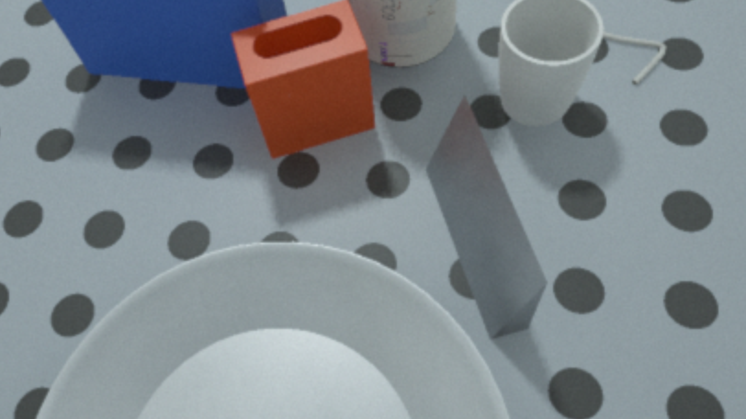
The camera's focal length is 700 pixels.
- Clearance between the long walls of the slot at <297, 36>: 2 centimetres
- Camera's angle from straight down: 28°
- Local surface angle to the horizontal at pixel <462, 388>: 24°
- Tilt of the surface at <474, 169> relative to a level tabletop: 72°
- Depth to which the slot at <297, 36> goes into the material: 2 centimetres
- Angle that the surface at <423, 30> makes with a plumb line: 0°
